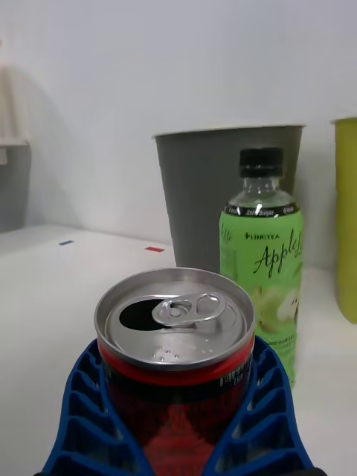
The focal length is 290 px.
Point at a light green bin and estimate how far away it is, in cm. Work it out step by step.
Pixel: (345, 223)
Endpoints: (344, 118), (344, 316)
Span in pixels = 316 − 118 = 198 px
Real span ≈ 22.8 cm
Distance = focal length × real span / span in pixels = 290 × 22.8 / 198 = 33.4 cm
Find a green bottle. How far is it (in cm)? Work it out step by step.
Pixel: (261, 274)
Endpoints: (220, 267), (302, 267)
Span in pixels = 302 − 220 = 82 px
Real span ≈ 6.1 cm
Distance = focal length × real span / span in pixels = 290 × 6.1 / 82 = 21.6 cm
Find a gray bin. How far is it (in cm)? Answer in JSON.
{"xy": [198, 193], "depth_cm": 35.1}
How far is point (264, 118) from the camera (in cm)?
46.8
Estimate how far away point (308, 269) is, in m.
0.493
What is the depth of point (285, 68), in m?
0.428
